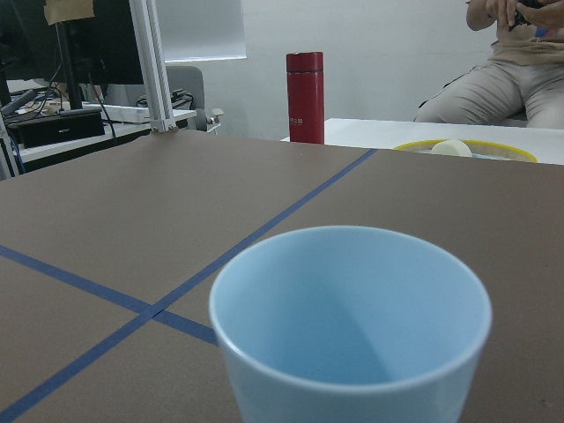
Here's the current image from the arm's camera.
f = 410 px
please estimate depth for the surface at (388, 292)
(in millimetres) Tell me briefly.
The camera is separated from the surface at (388, 292) by 148 millimetres.
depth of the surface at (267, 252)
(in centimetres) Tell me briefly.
The surface at (267, 252) lies at roughly 14.2 centimetres from the camera.
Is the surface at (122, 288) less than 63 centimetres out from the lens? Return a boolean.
true
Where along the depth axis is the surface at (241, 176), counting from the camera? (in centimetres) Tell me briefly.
The z-distance from the camera to the surface at (241, 176) is 49.1 centimetres.
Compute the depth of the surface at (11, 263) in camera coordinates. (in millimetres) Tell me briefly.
The range from the camera to the surface at (11, 263) is 327 millimetres.
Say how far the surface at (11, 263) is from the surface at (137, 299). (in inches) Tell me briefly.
The surface at (11, 263) and the surface at (137, 299) are 5.3 inches apart.
